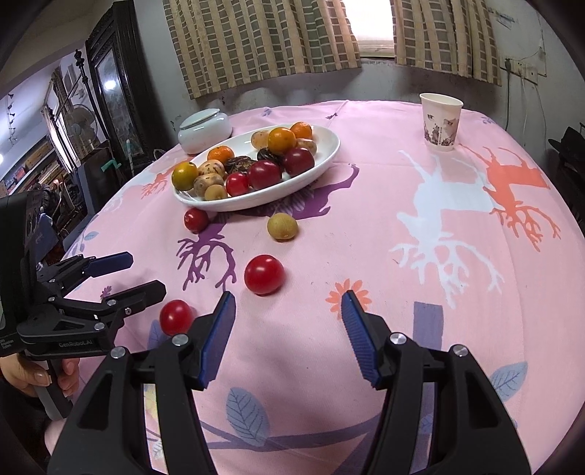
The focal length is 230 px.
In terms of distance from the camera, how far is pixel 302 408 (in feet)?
0.360

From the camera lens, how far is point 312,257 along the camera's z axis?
19.5cm

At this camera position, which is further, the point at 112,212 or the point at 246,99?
the point at 246,99

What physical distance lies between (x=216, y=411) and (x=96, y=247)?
36.8 centimetres

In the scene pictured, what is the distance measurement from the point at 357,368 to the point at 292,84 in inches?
44.73

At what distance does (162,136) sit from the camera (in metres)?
1.280

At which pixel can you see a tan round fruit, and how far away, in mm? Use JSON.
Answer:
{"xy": [282, 227], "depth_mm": 205}

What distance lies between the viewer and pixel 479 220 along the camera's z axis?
16.6 cm

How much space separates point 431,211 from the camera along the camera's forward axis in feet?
0.641

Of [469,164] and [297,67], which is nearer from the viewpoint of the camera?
[469,164]

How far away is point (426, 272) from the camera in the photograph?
6.04 inches

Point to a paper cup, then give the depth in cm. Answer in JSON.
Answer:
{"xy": [441, 122], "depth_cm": 24.2}

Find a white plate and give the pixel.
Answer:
(329, 150)

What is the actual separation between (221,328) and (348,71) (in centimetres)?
107.1

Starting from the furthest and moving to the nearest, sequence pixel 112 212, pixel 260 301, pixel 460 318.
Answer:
pixel 112 212 > pixel 260 301 > pixel 460 318

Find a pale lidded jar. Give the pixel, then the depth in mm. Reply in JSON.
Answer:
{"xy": [205, 130], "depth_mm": 443}

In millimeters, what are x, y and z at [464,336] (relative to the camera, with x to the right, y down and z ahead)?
(120, 68, 109)

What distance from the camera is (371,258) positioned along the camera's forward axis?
178 mm

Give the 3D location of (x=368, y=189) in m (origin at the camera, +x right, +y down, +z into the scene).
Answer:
(0.091, -0.056, 0.244)

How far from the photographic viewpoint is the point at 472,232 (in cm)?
16.1
